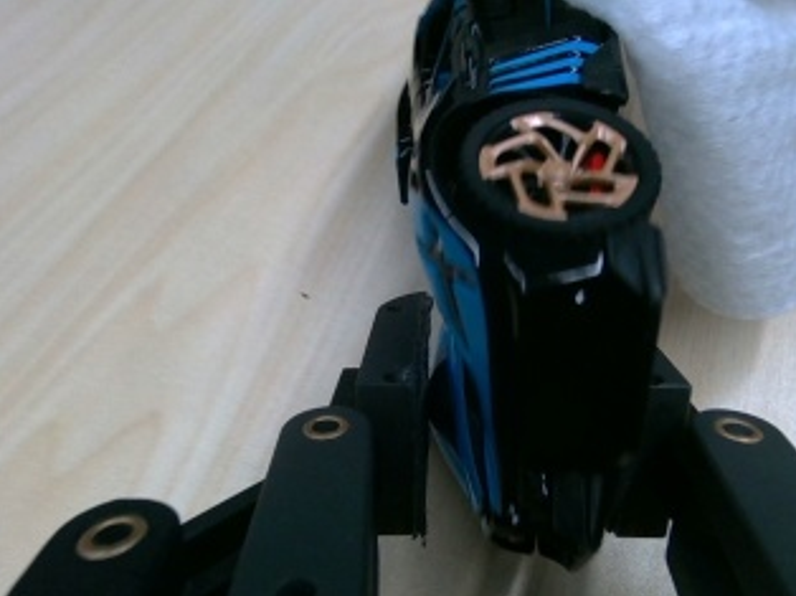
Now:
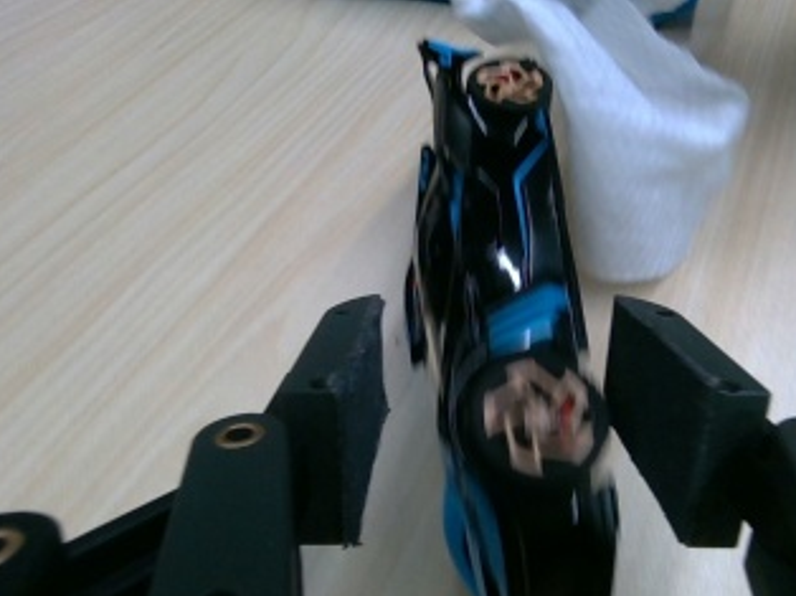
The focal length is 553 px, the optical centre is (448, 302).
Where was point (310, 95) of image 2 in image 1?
[196, 25]
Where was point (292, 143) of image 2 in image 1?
[174, 79]
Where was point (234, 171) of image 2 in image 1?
[103, 117]
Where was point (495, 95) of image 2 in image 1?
out of view
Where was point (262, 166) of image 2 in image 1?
[137, 108]
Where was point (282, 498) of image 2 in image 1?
on the gripper
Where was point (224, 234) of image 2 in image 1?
[88, 191]
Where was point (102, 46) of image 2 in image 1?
out of view
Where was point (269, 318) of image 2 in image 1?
[144, 285]
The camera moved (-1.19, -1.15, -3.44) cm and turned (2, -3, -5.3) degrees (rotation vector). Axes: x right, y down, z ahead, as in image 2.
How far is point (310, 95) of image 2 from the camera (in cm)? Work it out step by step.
Match in image 1: (196, 25)
Lens distortion: small
With the camera's turn undone = (196, 25) rotated by (-2, 3, 5.3) degrees = (259, 34)
Shift in y = 34 - 95 = -61 px
Pixels from centre = 34 - 302 = -268 px
Depth = (focal length · move down - pixels from centre · move ahead) / shift = (553 · (-1.15) - (-268) · (-3.44)) / (-61) = (-635.95 - 921.92) / (-61) = -1557.87 / (-61) = 25.5 cm
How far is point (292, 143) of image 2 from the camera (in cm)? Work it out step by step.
Match in image 1: (174, 79)
Lens distortion: small
With the camera's turn undone = (174, 79) rotated by (-2, 3, 5.3) degrees = (232, 84)
Shift in x = 232 - 292 = -60 px
Pixels from centre = 232 - 448 = -216 px
Depth = (focal length · move right - pixels from centre · move ahead) / shift = (553 · (-1.19) - (-216) · (-3.44)) / (-60) = (-658.07 - 743.04) / (-60) = -1401.11 / (-60) = 23.4 cm
